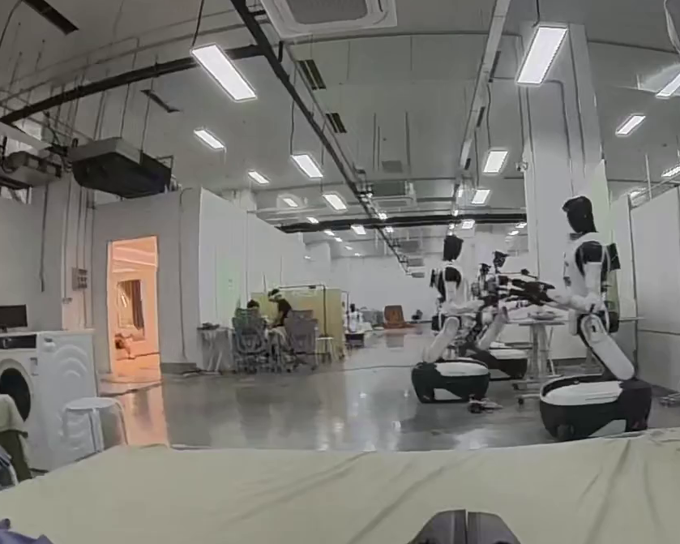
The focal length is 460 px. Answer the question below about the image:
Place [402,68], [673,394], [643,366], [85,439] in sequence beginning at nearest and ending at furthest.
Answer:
[85,439] < [673,394] < [643,366] < [402,68]

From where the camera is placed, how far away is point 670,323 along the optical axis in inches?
126.17

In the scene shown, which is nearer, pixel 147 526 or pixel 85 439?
pixel 147 526

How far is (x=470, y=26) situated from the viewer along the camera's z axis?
6408 mm

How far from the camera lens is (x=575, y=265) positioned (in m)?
2.618

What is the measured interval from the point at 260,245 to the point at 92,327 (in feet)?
11.917

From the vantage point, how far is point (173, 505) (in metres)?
0.890

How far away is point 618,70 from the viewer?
6.551 metres

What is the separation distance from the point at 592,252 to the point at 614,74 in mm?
6157

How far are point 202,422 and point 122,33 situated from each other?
5.466 meters

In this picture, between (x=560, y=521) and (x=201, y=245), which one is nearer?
(x=560, y=521)

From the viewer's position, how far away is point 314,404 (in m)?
4.700

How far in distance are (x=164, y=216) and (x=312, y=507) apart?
7.961 m

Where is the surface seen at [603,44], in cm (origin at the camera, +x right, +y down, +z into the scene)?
(413.8, -402.8, 634.6)

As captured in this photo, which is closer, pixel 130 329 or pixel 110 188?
pixel 110 188

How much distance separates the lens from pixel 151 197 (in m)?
8.119

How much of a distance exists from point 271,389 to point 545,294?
421.2cm

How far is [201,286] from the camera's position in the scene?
786.8 centimetres

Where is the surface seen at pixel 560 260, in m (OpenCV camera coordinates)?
(3.075, -0.207, 5.990)

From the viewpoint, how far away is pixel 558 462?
0.965 metres

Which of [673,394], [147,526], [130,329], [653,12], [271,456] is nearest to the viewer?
[147,526]

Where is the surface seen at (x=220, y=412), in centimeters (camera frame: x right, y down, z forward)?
(-131.2, 142.0, 468.5)

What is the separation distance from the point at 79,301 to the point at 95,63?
3984mm
